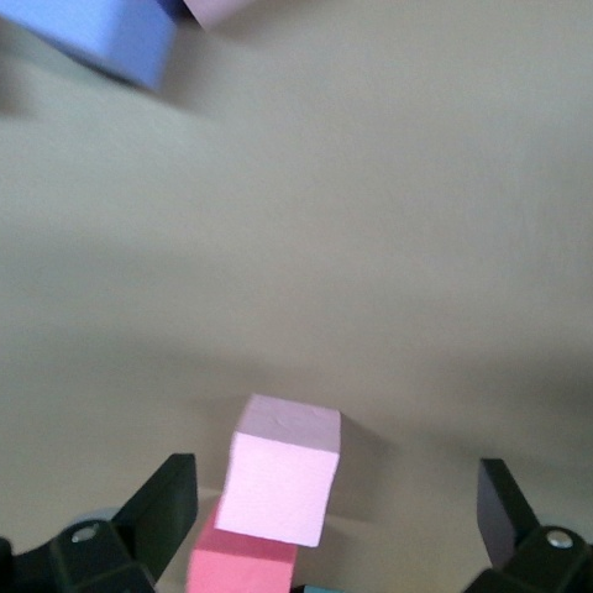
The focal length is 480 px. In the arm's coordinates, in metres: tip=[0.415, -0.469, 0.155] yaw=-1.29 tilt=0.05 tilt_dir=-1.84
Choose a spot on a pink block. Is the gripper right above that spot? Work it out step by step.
Pink block: pixel (285, 441)
Going straight down, the gripper lands at: (343, 367)
Offset right in the image ≈ -0.033 m
Offset up in the image ≈ -0.027 m
Image right, in the arm's axes = (cos(yaw), sin(yaw)) = (cos(-1.29), sin(-1.29)) = (0.277, -0.961)
Image up, in the arm's axes = (-sin(yaw), cos(yaw)) = (0.961, 0.277)
Move = offset right · image right + offset up · image up = -0.033 · (0.277, -0.961) + (-0.027) · (0.961, 0.277) = (-0.035, 0.024) m
Target = tip + move = (0.415, -0.469) + (-0.035, 0.024) = (0.380, -0.445) m
Distance to move = √((-0.035)² + 0.024²) = 0.042 m
Lined up (within 0.02 m)? 0.042 ≥ 0.02, so no
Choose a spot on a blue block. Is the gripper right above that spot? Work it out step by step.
Blue block: pixel (121, 37)
Going straight down, the gripper lands at: (343, 367)
Offset right in the image ≈ -0.112 m
Offset up in the image ≈ 0.190 m
Image right, in the arm's axes = (cos(yaw), sin(yaw)) = (cos(-1.29), sin(-1.29)) = (0.277, -0.961)
Image up, in the arm's axes = (-sin(yaw), cos(yaw)) = (0.961, 0.277)
Move = offset right · image right + offset up · image up = -0.112 · (0.277, -0.961) + 0.190 · (0.961, 0.277) = (0.152, 0.160) m
Target = tip + move = (0.415, -0.469) + (0.152, 0.160) = (0.567, -0.309) m
Distance to move = √(0.152² + 0.160²) = 0.221 m
Lined up (within 0.02 m)? 0.221 ≥ 0.02, so no
